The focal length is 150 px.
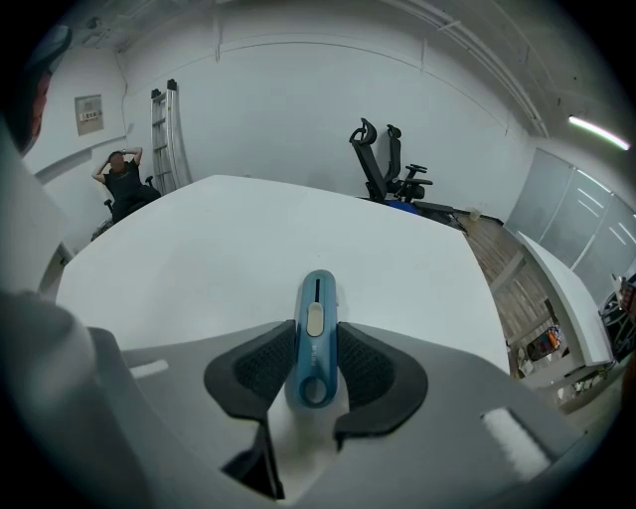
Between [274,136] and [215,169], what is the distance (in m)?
1.98

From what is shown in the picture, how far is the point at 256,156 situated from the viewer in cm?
358.1

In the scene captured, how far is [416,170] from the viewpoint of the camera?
2.88 m

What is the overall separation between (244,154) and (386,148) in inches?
152.62

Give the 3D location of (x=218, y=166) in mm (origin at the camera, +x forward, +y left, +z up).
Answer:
(3610, 2739, 2474)

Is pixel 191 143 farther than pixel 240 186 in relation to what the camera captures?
Yes

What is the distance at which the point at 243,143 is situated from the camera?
3307 millimetres

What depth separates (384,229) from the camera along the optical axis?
12.73 inches

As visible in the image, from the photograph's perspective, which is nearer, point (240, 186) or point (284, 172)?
point (240, 186)

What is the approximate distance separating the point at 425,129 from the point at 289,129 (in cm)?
383.1

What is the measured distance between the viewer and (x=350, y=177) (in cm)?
411.4

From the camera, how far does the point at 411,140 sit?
3.31 metres

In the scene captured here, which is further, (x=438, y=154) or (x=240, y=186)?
(x=438, y=154)

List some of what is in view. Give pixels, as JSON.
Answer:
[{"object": "blue utility knife", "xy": [316, 316]}, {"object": "ladder", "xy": [164, 130]}]

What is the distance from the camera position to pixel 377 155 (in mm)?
3672

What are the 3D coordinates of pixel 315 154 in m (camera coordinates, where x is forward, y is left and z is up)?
(3.656, -0.047, 2.619)

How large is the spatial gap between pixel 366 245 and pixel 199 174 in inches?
214.31

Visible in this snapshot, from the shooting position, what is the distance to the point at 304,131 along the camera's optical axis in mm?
3251
